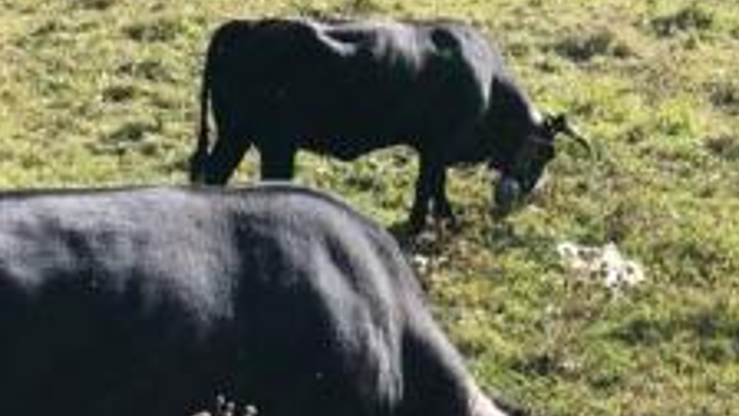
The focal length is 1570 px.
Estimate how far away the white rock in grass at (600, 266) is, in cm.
652.0
